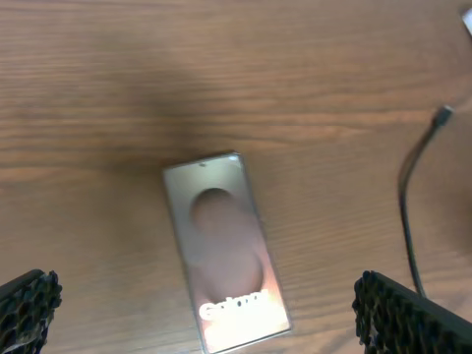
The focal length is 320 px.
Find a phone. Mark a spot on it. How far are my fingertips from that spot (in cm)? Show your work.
Where the fingertips would meet: pixel (203, 290), depth ~ 9.5 cm
Phone: pixel (240, 311), depth ~ 26.5 cm
Ahead = object depth - fingertip depth = 26.5 - 9.5 = 17.0 cm
Right of the fingertips ~ 2.9 cm
Down from the fingertips ~ 7.8 cm
Total distance = sqrt(ahead**2 + right**2 + down**2) = sqrt(17.0**2 + 2.9**2 + 7.8**2) = 18.9 cm
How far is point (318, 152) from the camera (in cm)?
32.9
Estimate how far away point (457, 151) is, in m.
0.356
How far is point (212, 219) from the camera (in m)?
0.287
